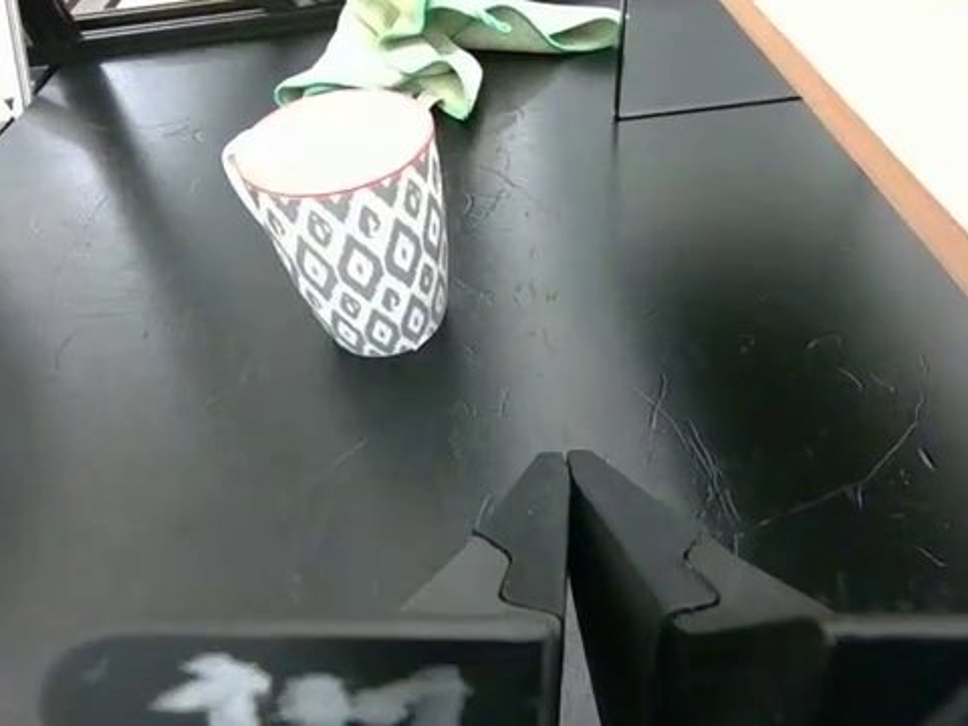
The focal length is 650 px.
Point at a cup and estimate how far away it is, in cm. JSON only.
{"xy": [331, 170], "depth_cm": 26.0}
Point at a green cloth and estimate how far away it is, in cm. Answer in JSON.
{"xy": [404, 39], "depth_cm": 50.3}
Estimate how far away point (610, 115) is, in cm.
47.0
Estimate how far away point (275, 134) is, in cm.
28.5
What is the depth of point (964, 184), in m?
0.151
